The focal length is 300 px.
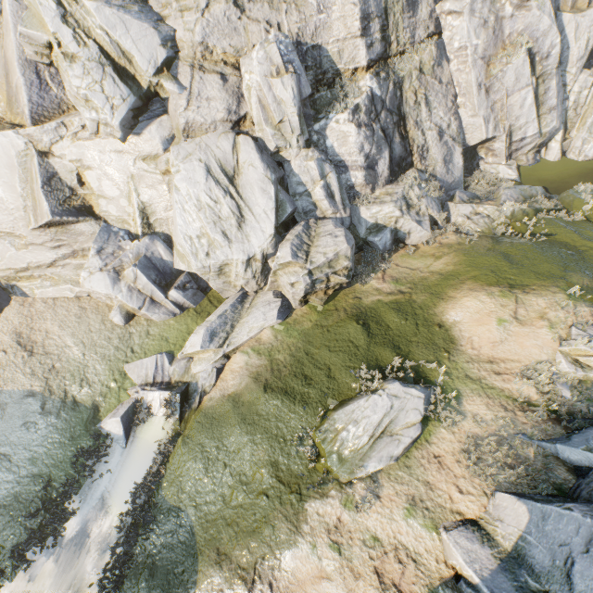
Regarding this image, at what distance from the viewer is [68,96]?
41.9 ft

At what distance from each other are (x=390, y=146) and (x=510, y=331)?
31.5ft

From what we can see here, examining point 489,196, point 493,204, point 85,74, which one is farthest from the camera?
point 489,196

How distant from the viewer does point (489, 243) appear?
1259 cm

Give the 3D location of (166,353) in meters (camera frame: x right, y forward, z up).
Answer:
(-5.61, 12.77, -2.45)

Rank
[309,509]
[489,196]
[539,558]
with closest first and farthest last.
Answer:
[539,558], [309,509], [489,196]

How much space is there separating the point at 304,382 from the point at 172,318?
278 inches

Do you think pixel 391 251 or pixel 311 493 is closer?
pixel 311 493

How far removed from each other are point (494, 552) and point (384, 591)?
2699 millimetres

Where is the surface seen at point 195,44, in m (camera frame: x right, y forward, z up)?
(-4.17, 12.19, 10.38)

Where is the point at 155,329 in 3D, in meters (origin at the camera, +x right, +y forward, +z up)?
(-6.42, 13.48, -1.50)

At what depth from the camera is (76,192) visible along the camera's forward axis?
13.2 m

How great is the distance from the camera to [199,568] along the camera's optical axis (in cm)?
863

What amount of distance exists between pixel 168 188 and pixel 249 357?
846 cm

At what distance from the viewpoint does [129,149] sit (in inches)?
513

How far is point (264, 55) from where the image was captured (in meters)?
11.3

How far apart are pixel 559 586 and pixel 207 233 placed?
1390cm

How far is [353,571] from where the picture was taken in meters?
7.52

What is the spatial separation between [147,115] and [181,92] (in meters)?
1.86

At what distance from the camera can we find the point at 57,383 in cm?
1241

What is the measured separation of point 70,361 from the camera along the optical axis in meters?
12.8

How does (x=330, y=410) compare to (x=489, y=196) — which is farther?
(x=489, y=196)

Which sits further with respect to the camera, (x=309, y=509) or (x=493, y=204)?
(x=493, y=204)
